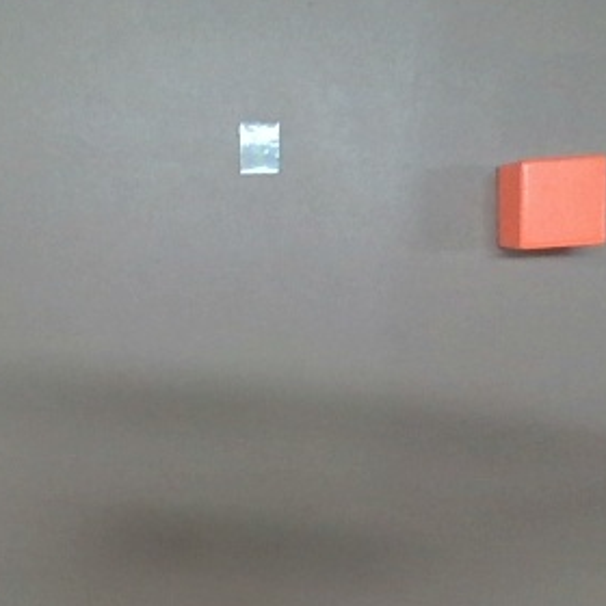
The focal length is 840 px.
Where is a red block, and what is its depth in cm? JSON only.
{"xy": [555, 198], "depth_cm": 46.8}
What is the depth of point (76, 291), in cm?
52.9
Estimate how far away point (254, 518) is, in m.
0.565
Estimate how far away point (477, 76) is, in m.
0.497
